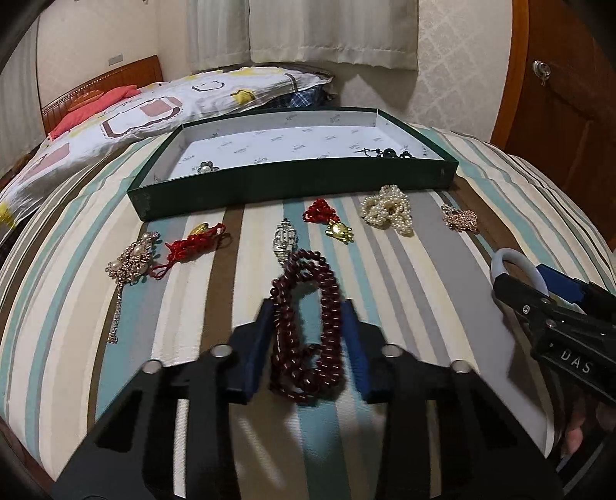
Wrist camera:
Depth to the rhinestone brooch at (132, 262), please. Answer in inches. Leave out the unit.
5.5

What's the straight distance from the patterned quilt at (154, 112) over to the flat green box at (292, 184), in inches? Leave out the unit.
25.5

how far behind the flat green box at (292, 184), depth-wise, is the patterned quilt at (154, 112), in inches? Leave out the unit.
12.3

